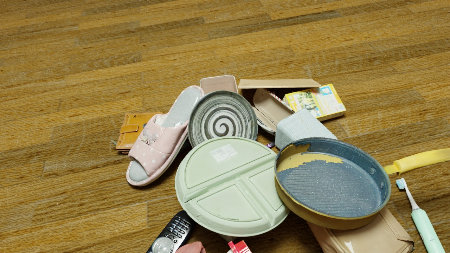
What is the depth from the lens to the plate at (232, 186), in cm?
61.2
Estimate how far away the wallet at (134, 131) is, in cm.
84.1
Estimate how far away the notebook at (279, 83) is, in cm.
88.9
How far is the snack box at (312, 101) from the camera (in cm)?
83.1
